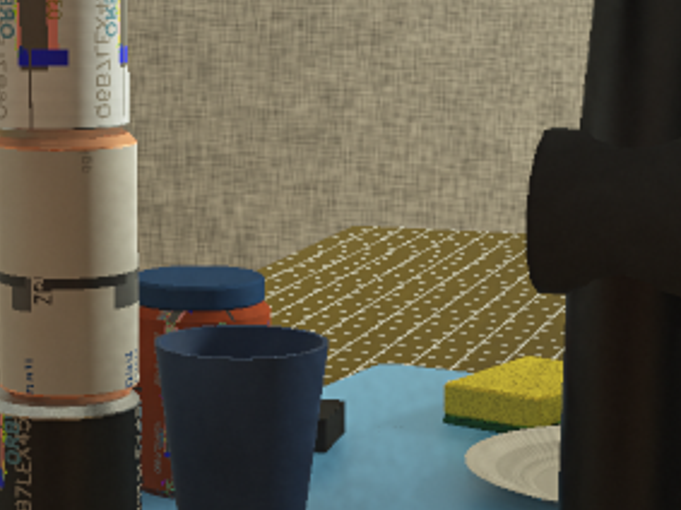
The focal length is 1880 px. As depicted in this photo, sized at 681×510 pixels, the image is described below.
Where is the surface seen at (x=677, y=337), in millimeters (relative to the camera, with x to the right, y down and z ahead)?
(147, 37, 843)

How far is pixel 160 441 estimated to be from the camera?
3.552ft

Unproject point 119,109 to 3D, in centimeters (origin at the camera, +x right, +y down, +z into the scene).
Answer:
(-10.0, -6.6, 85.0)

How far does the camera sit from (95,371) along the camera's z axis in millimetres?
853

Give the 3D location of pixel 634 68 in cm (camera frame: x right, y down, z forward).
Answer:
(12.7, -8.0, 84.1)

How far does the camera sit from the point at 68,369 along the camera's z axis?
84.9 centimetres

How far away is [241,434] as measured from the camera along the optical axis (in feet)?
3.12

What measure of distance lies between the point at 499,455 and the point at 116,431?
354 millimetres

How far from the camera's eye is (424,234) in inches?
85.78

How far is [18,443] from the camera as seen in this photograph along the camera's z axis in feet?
2.79

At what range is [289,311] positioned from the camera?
169.4cm

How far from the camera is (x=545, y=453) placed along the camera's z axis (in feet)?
3.85

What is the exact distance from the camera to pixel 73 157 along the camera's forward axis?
0.83 meters
